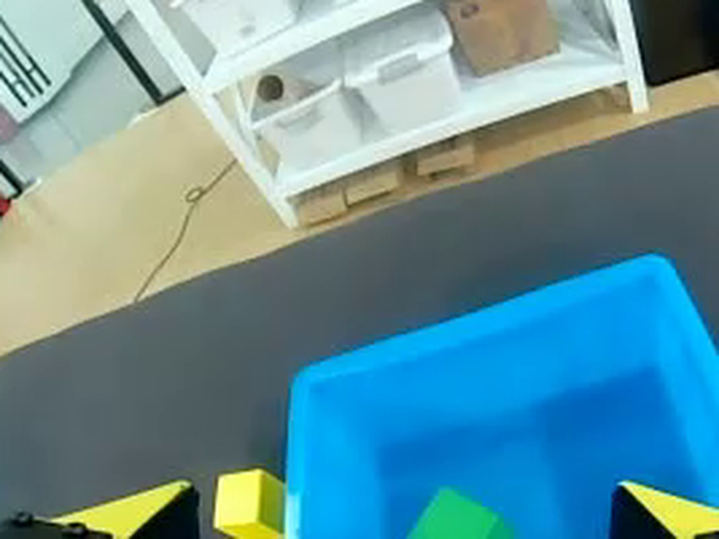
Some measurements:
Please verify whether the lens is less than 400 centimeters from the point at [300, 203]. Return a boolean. true
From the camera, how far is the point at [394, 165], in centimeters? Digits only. 169.4
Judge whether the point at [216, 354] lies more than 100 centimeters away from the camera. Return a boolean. false
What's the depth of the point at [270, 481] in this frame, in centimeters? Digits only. 28.4
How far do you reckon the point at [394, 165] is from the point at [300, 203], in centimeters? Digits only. 32.9
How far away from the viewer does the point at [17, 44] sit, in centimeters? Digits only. 317.8
